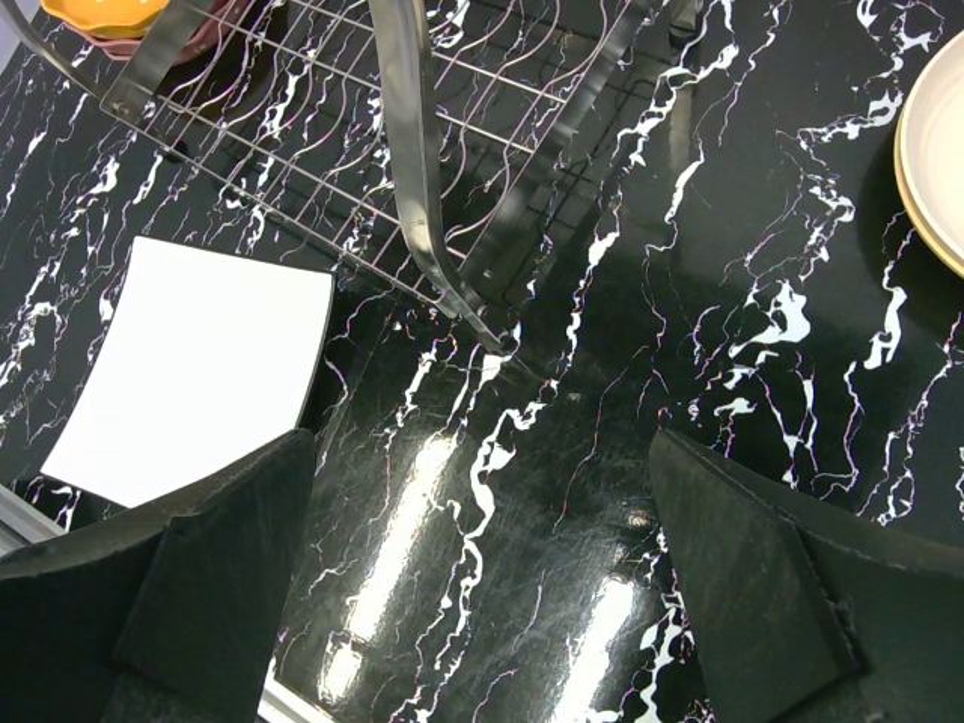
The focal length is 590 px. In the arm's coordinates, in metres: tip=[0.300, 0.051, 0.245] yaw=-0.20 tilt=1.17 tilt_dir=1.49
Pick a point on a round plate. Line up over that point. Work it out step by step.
Round plate: at (928, 146)
Where the gripper would land: (589, 501)
Gap right in the picture ~ 0.209 m
Gap up in the picture ~ 0.192 m
Picture right, in the arm's axes = (cos(yaw), sin(yaw)) = (cos(-0.20), sin(-0.20)) = (0.980, -0.199)
Picture up, in the arm's axes = (-sin(yaw), cos(yaw)) = (0.199, 0.980)
Move = gap right * picture right + gap up * picture up = 0.209 * (0.980, -0.199) + 0.192 * (0.199, 0.980) = (0.243, 0.147) m
Goal = tip + move = (0.300, 0.051) + (0.243, 0.147) = (0.543, 0.198) m
Length of the move = sqrt(0.243**2 + 0.147**2) = 0.284 m
Lined up already (within 0.02 m)? 0.284 >= 0.02, so no
